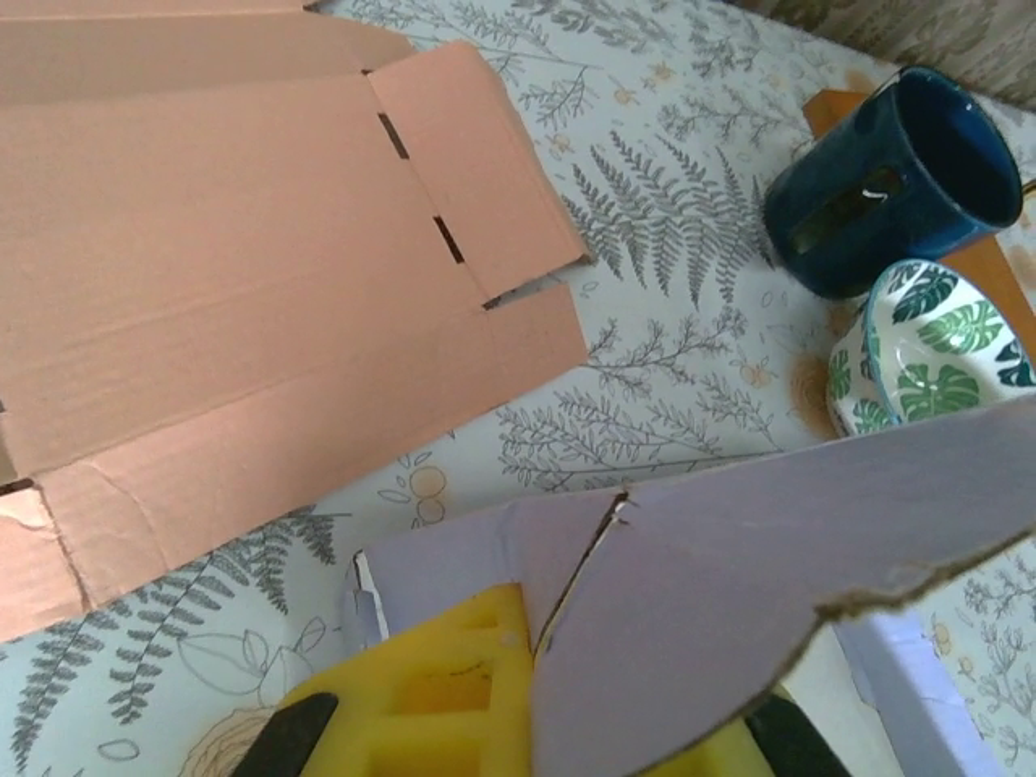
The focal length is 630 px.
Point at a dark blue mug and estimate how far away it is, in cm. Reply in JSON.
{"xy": [915, 174], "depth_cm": 27.1}
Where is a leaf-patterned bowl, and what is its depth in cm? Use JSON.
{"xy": [929, 348], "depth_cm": 33.5}
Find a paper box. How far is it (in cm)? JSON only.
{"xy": [271, 209], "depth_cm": 20.4}
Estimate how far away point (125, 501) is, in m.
0.17
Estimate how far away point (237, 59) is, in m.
0.22
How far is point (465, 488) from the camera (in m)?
0.23
